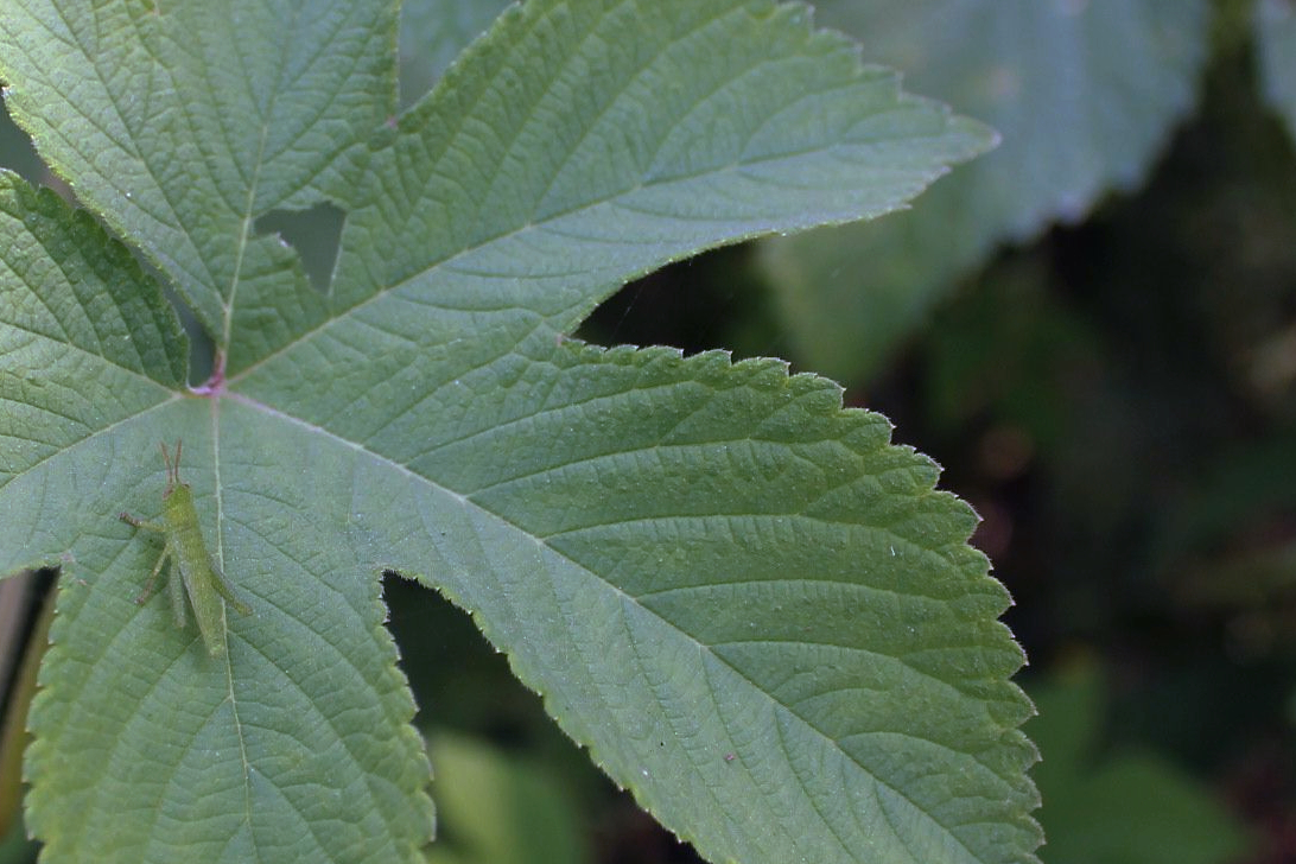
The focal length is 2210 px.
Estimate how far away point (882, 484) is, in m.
0.176
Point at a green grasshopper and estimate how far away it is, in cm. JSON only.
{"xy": [188, 565], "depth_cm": 17.9}
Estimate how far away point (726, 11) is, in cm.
19.4
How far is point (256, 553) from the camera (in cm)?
18.4
